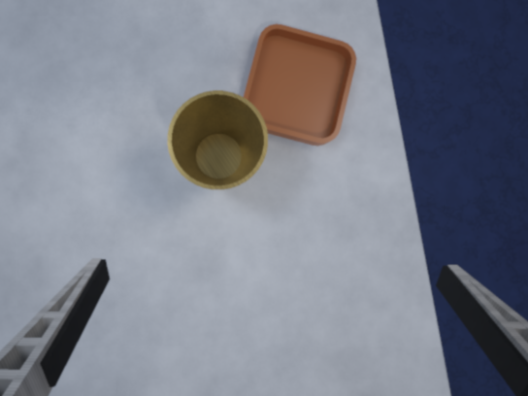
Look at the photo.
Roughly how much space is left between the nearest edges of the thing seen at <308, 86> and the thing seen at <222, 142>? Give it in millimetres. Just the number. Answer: 15
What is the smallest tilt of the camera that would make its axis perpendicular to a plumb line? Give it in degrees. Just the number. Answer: 82
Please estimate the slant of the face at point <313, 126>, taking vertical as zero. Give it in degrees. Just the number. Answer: 90
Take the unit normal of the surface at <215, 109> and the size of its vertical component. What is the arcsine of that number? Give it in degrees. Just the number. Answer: 7
